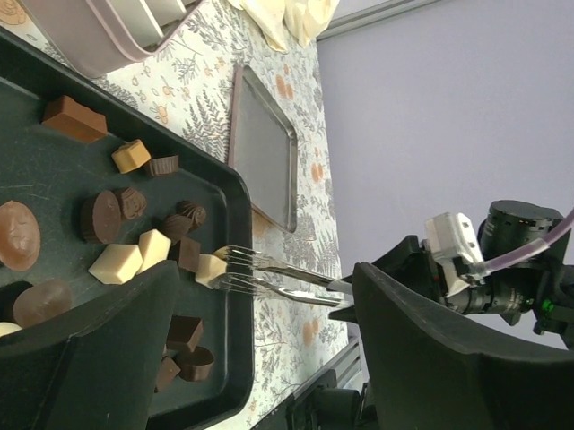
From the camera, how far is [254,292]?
14.60 inches

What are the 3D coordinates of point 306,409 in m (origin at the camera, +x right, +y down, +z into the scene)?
(0.027, 0.273, 0.535)

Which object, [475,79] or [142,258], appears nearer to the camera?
[142,258]

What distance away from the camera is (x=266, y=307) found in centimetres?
48.9

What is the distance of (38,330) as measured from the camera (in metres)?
0.078

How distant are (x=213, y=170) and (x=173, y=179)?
0.049 meters

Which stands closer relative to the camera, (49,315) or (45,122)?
(49,315)

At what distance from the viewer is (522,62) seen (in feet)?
2.579

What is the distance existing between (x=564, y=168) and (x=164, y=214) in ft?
2.493

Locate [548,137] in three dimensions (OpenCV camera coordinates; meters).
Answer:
(0.504, -0.150, 0.759)

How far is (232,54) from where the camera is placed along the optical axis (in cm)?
49.7

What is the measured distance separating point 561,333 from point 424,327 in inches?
15.63

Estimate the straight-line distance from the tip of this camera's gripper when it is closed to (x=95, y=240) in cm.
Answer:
15.3

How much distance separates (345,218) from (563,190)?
16.51 inches

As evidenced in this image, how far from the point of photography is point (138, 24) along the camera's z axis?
27.1 centimetres

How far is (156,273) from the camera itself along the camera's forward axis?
12.2cm

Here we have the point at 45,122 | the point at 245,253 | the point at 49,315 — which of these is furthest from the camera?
the point at 245,253

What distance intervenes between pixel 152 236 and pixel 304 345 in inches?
14.71

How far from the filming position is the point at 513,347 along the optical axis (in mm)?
71

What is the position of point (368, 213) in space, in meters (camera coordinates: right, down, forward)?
(0.181, -0.003, 0.876)

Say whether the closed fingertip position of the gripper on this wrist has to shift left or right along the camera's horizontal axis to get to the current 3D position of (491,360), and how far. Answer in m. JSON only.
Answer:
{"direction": "right", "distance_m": 0.040}

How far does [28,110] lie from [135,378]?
8.07 inches

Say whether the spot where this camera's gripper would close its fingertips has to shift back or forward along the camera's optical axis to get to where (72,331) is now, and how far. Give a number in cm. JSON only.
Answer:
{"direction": "back", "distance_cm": 7.3}

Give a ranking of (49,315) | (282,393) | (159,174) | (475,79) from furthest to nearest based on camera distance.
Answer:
(475,79) > (282,393) > (159,174) > (49,315)

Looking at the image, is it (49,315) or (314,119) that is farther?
(314,119)

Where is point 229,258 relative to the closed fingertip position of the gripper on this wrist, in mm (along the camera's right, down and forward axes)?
(-46, 20, 211)

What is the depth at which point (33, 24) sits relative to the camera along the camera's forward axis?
0.788 ft
